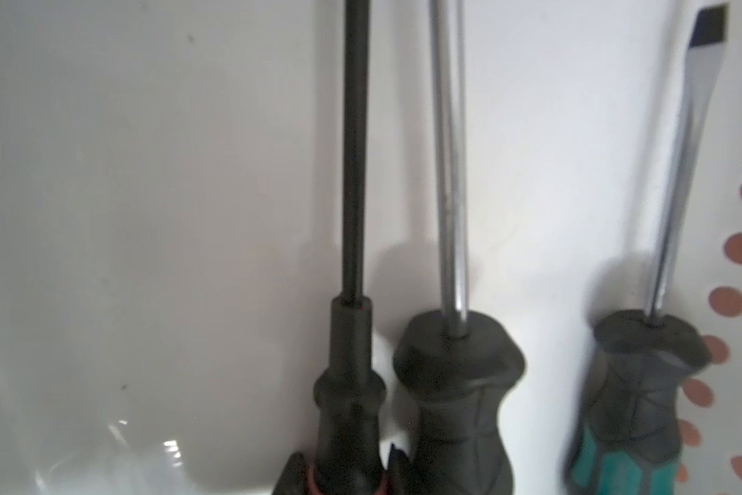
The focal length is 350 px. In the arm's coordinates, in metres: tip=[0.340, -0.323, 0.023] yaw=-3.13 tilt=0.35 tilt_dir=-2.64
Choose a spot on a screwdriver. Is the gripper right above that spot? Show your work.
Screwdriver: pixel (620, 478)
Where the gripper would land: (346, 466)
Offset right in the image ≈ 0.084 m
Offset up in the image ≈ -0.015 m
Image right, in the arm's axes = (cos(yaw), sin(yaw)) = (cos(-3.13), sin(-3.13)) = (-1.000, -0.012)
Image up, in the arm's axes = (-sin(yaw), cos(yaw)) = (0.012, -1.000)
Move = offset right · image right + offset up · image up = 0.084 · (-1.000, -0.012) + (-0.015) · (0.012, -1.000) = (-0.084, 0.014) m
New position = tip + move = (0.340, -0.323) + (-0.084, 0.014) = (0.256, -0.309) m
Distance to move = √((-0.084)² + 0.014²) = 0.085 m
Lined up (within 0.02 m)? 0.085 ≥ 0.02, so no
